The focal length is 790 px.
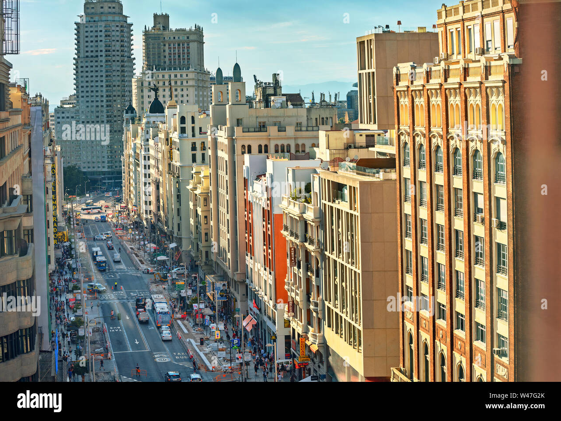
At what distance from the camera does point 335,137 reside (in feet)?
210

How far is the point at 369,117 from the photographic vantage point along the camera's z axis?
48778 millimetres

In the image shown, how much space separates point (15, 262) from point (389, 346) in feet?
67.5

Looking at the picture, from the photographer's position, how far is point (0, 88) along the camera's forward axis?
124 ft

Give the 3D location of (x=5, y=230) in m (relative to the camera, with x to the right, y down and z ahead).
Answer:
(-11.67, 0.84, 33.41)

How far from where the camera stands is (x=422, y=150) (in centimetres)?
3778

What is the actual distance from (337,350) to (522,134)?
2468cm

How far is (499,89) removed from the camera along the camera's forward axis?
95.9ft

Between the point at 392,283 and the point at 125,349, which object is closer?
the point at 392,283

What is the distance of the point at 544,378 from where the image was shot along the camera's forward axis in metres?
28.0

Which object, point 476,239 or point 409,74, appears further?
point 409,74

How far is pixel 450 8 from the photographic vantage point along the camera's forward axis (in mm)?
40901

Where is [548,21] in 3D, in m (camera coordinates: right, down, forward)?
(9.98, -7.02, 29.35)

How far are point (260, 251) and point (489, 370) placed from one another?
48287 mm

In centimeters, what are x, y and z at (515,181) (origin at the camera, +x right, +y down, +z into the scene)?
(839, -102, 2818)

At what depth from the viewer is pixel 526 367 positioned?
92.4 feet

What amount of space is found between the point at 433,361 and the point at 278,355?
31635 millimetres

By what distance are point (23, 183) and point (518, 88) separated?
95.8 feet

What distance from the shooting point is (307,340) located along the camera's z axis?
5728 cm

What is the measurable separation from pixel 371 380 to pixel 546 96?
20.7 metres
